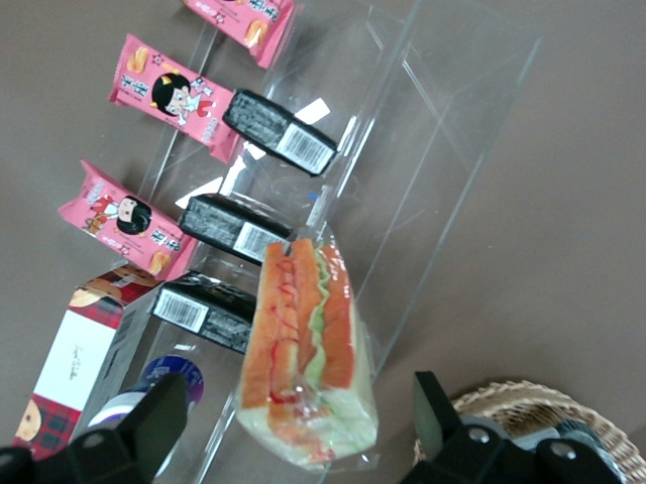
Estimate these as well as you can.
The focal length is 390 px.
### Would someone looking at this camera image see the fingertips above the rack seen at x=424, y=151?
no

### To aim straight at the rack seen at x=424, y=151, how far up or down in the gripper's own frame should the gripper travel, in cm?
up by 11.3

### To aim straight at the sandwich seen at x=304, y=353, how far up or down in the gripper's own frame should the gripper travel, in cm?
up by 0.5

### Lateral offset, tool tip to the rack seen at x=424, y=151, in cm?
right by 10.5

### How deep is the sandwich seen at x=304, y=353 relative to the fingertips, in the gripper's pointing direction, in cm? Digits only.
0.9

